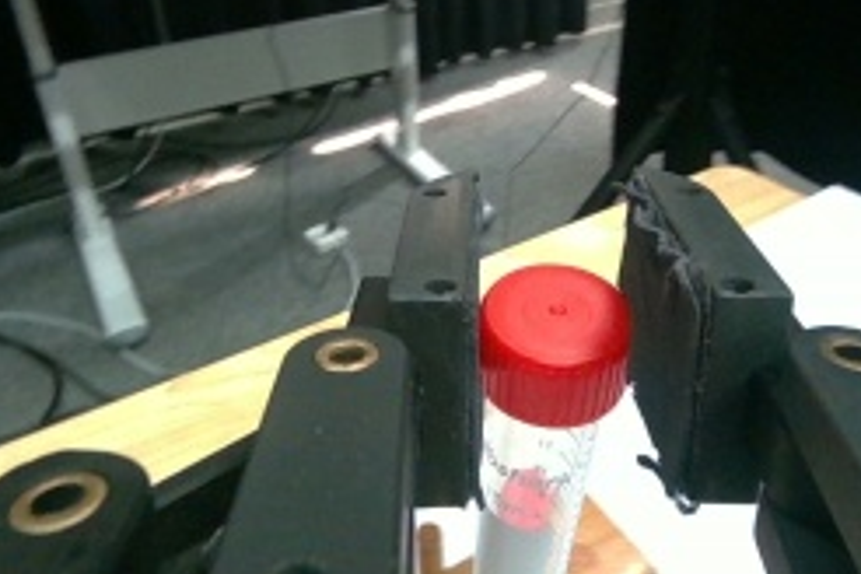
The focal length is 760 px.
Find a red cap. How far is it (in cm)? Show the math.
Pixel: (558, 323)
Edges: (554, 267), (554, 425)
Span in pixels = 425 - 267 = 158 px
Actual span: about 1.9 cm
Distance = focal length * actual span / span in pixels = 760 * 1.9 / 158 = 9.1 cm
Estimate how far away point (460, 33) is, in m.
2.409
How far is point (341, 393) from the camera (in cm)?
6.5
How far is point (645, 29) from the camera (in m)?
1.484
